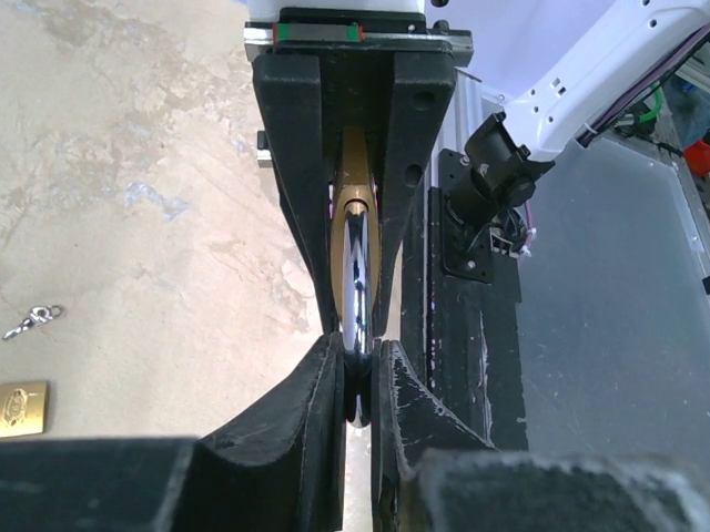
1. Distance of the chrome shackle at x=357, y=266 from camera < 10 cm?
no
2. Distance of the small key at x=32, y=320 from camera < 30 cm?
no
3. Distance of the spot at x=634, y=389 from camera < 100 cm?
yes
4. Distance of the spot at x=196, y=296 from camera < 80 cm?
yes
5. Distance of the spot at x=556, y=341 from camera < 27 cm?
no
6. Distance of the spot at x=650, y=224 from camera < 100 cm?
yes
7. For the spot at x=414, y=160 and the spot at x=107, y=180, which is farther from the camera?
The spot at x=107, y=180 sits farther back.
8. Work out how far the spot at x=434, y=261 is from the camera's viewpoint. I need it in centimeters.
That's 56.0 cm.
